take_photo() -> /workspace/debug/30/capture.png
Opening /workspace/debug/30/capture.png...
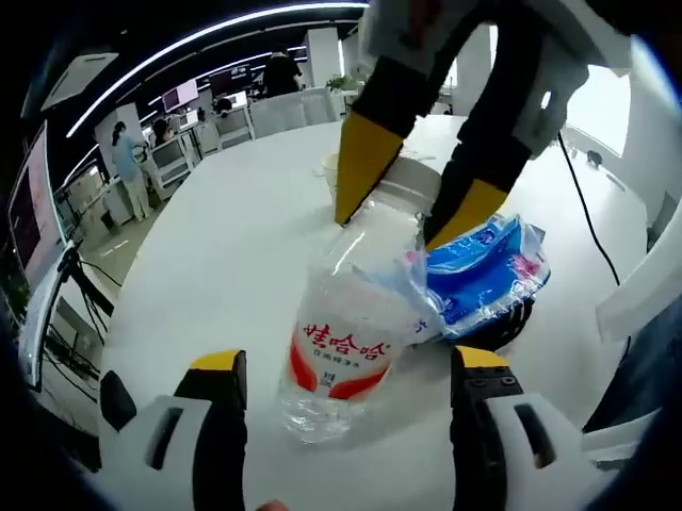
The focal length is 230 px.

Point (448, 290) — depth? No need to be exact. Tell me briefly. 17 centimetres.
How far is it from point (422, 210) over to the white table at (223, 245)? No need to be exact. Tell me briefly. The distance is about 32 centimetres.
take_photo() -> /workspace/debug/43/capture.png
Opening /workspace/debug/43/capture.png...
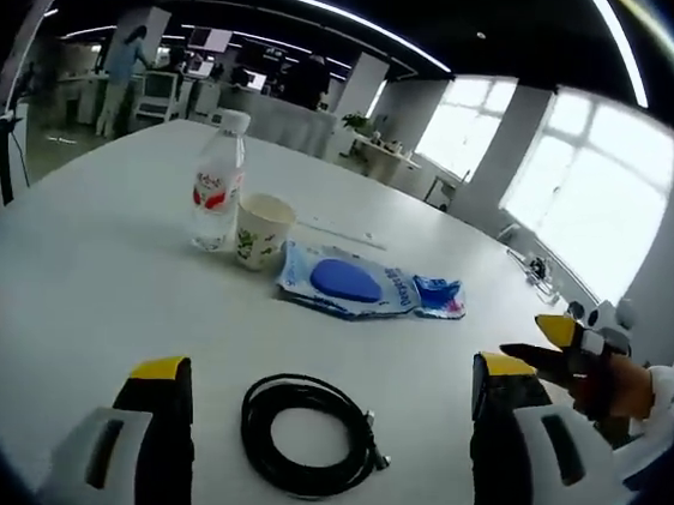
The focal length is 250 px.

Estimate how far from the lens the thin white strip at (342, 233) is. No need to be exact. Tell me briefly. Roughly 51 centimetres.
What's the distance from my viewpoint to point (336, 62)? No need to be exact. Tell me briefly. Estimated at 472 centimetres.
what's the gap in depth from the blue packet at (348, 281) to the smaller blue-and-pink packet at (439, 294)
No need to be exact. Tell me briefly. Around 7 centimetres, I think.
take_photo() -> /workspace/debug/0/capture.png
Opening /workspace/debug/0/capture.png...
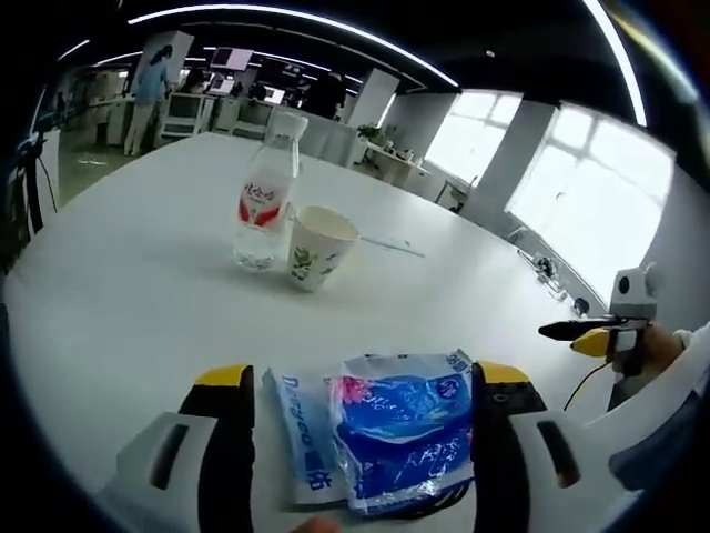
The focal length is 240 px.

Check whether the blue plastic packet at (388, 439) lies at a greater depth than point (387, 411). no
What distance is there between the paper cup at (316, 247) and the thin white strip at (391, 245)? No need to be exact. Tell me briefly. Around 26 centimetres, point to point.
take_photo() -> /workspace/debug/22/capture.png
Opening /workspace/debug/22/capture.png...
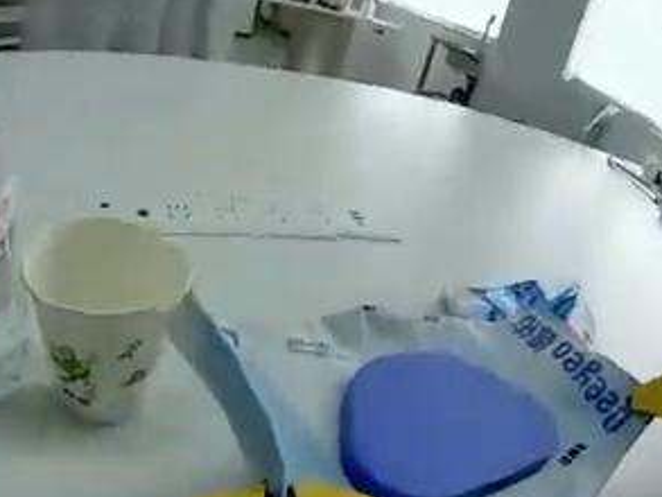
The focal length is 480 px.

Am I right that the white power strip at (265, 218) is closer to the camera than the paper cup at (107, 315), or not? no
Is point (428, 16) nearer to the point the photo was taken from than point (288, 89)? no
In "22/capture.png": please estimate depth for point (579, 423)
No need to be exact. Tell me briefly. Somewhere near 19 centimetres.
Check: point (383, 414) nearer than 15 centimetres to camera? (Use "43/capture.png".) no
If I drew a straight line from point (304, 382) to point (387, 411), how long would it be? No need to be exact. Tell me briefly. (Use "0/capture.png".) Roughly 7 centimetres.
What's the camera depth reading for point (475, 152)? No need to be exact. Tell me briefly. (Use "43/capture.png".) Estimated at 288 centimetres.
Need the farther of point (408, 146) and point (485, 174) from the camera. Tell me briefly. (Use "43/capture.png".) Point (408, 146) is farther.
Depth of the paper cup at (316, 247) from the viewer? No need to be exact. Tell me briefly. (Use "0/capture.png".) About 23 centimetres from the camera.
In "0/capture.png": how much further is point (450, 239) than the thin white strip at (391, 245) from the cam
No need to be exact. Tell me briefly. That's about 24 centimetres.
